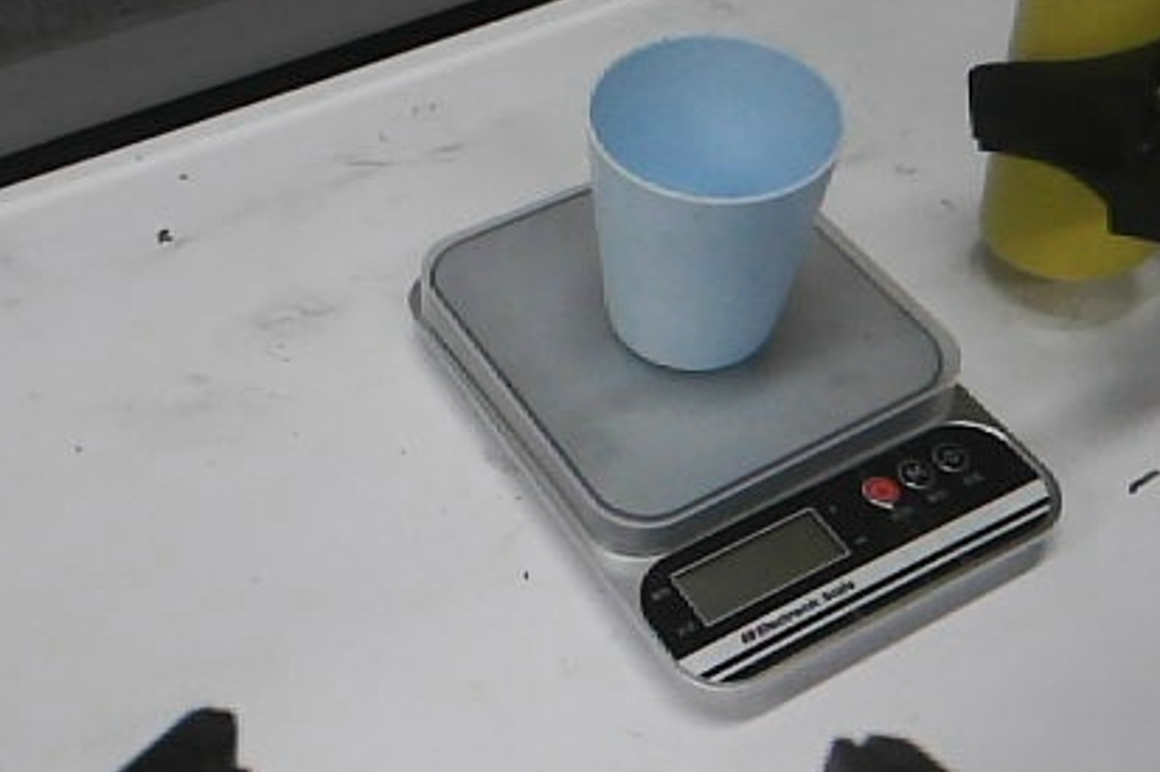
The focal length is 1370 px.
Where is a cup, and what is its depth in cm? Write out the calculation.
Pixel: (712, 130)
Edges: (716, 37), (716, 366)
Size in pixels = 366 - 37 = 329 px
Real size ≈ 10.0 cm
Distance from the camera = focal length * real size / size in pixels = 1370 * 10.0 / 329 = 41.6 cm
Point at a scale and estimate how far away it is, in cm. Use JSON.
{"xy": [787, 509], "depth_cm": 43.6}
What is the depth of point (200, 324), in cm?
51.6
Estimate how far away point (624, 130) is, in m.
0.423
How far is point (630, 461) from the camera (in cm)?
43.0
